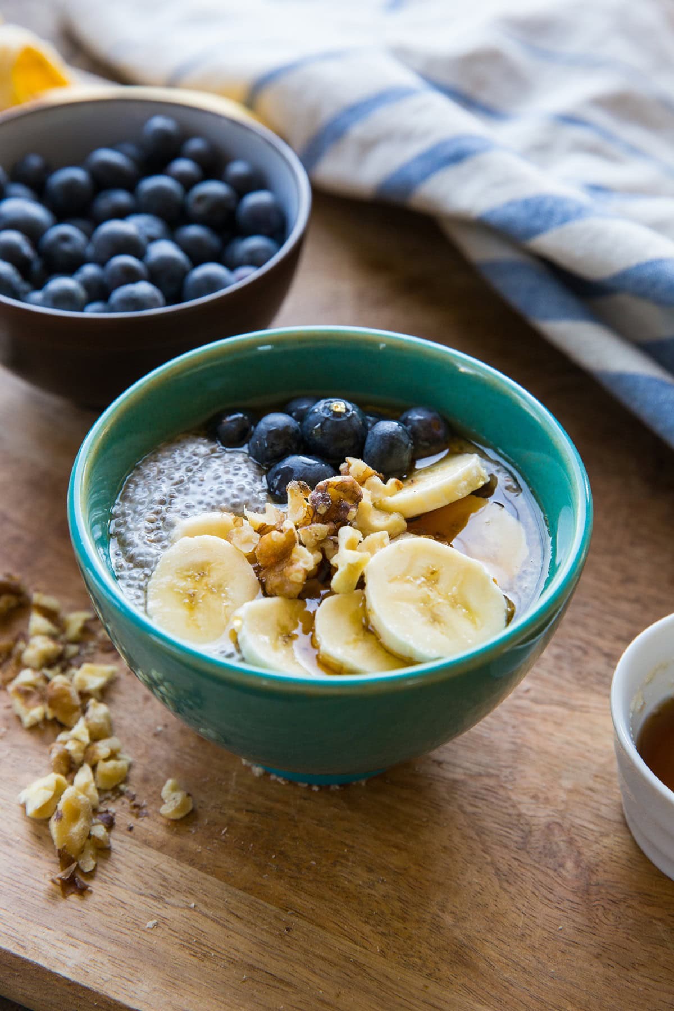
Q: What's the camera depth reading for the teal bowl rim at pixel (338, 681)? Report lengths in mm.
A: 329
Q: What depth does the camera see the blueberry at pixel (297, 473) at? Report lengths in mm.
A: 397
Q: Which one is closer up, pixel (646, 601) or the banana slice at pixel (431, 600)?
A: banana slice at pixel (431, 600)
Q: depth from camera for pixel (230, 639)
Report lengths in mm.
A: 361
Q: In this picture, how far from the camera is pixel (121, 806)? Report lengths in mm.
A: 390
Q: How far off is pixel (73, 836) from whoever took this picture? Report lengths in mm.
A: 378
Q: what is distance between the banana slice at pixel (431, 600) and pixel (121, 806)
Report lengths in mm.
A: 100
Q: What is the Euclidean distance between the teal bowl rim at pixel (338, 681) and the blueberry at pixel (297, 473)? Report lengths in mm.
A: 83
